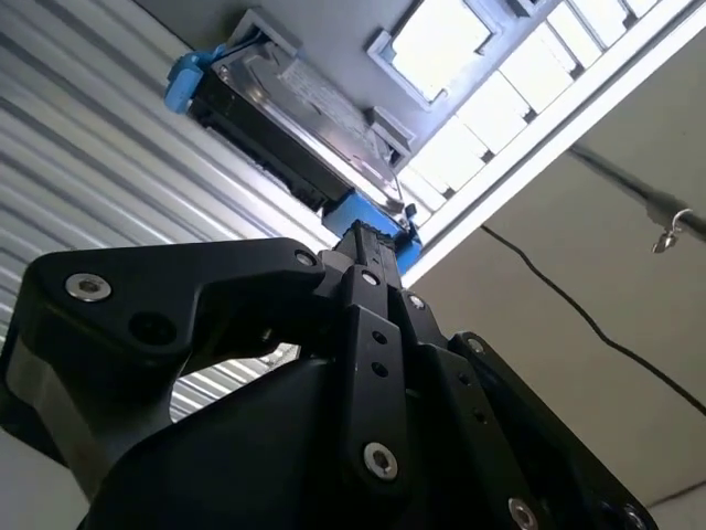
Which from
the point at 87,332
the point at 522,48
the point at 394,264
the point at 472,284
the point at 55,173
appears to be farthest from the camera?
the point at 472,284

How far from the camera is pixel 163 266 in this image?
8.5 cm

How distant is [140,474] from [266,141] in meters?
0.130

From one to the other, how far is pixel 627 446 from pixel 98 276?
5.292ft

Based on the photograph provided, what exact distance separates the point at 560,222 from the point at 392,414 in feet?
2.813

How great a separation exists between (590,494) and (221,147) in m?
0.304

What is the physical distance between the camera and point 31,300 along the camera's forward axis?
6.7 centimetres

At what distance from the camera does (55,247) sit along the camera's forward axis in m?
0.361

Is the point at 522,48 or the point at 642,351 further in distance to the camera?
the point at 642,351

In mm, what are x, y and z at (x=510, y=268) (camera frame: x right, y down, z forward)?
(352, 14, 965)

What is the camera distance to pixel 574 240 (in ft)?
2.789

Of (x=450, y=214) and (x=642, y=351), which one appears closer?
(x=450, y=214)

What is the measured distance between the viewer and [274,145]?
0.536ft

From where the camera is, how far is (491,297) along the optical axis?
1.016m

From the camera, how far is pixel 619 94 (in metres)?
0.301

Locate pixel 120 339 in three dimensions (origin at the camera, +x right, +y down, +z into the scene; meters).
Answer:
(-0.035, 0.012, 0.066)

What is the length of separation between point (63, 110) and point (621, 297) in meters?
1.024

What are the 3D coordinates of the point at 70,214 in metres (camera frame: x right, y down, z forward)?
(-0.224, -0.038, 0.346)

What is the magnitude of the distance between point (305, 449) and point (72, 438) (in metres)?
0.036

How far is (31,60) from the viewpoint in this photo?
0.287 metres

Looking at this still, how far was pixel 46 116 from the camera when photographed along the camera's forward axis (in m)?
0.305

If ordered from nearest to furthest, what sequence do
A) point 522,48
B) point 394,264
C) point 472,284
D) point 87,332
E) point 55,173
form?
point 87,332 → point 394,264 → point 522,48 → point 55,173 → point 472,284
